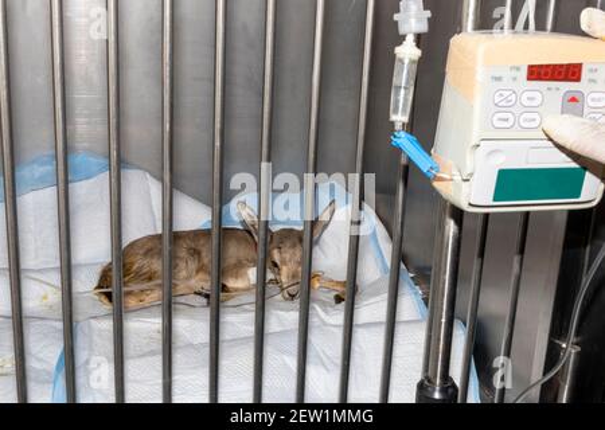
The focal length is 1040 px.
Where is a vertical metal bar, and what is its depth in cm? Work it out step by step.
Pixel: (393, 280)
Opposite edges: (382, 401), (404, 156)
Size in pixels = sqrt((404 - 382)^2 + (401 - 156)^2) = 246 px
True size: about 30.6 cm
Depth = focal length * true size / size in pixels = 1040 * 30.6 / 246 = 129.4 cm
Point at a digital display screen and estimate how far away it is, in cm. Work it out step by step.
Pixel: (555, 73)
Opposite edges: (527, 73), (581, 73)
Size in pixels = 581 - 527 = 54 px
True size: about 5.4 cm
Depth = focal length * true size / size in pixels = 1040 * 5.4 / 54 = 104.0 cm
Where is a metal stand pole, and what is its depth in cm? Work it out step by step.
Pixel: (442, 312)
Opposite edges: (434, 401), (451, 204)
Size in pixels = sqrt((451 - 434)^2 + (401 - 204)^2) = 198 px
True size: about 21.6 cm
Depth = focal length * true size / size in pixels = 1040 * 21.6 / 198 = 113.5 cm
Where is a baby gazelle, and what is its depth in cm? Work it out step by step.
Pixel: (199, 264)
Opposite edges: (100, 280), (323, 231)
Size in pixels = sqrt((323 - 100)^2 + (280 - 231)^2) = 228 px
True size: about 43.6 cm
Depth = focal length * true size / size in pixels = 1040 * 43.6 / 228 = 198.9 cm
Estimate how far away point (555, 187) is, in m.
1.081
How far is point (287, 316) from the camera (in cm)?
186.4
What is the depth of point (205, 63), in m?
2.332
